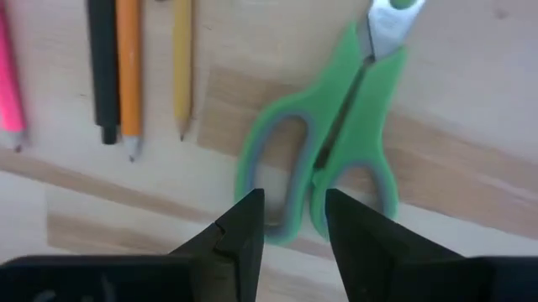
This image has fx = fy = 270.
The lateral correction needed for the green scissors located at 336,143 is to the right.
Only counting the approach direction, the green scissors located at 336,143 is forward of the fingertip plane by 0.5 inches.
